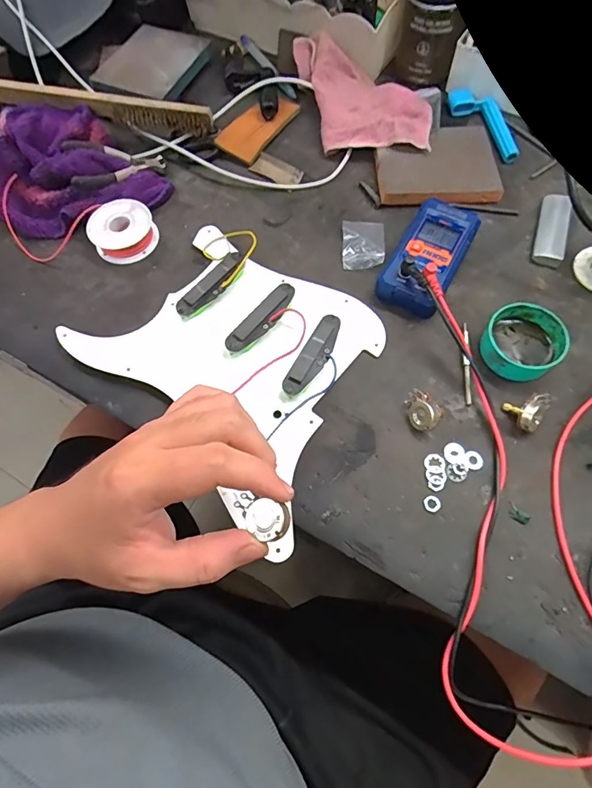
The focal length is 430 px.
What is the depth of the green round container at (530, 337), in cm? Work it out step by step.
Endpoints: (479, 342), (570, 342)
Real span ≈ 7.5 cm
Apparent span = 570 − 479 = 91 px
Distance = focal length × real span ÷ apparent span = 430 × 7.5 ÷ 91 = 35.4 cm
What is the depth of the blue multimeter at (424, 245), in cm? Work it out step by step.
Endpoints: (452, 205), (399, 308)
Real span ≈ 10.6 cm
Apparent span = √((452 − 399)² + (308 − 205)²) = 116 px
Distance = focal length × real span ÷ apparent span = 430 × 10.6 ÷ 116 = 39.3 cm
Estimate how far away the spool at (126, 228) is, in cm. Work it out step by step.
Endpoints: (85, 232), (159, 232)
Real span ≈ 7.2 cm
Apparent span = 159 − 85 = 74 px
Distance = focal length × real span ÷ apparent span = 430 × 7.2 ÷ 74 = 41.8 cm
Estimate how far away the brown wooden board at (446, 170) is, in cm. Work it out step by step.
Endpoints: (375, 172), (496, 162)
Real span ≈ 12.5 cm
Apparent span = √((496 − 375)² + (172 − 162)²) = 121 px
Distance = focal length × real span ÷ apparent span = 430 × 12.5 ÷ 121 = 44.4 cm
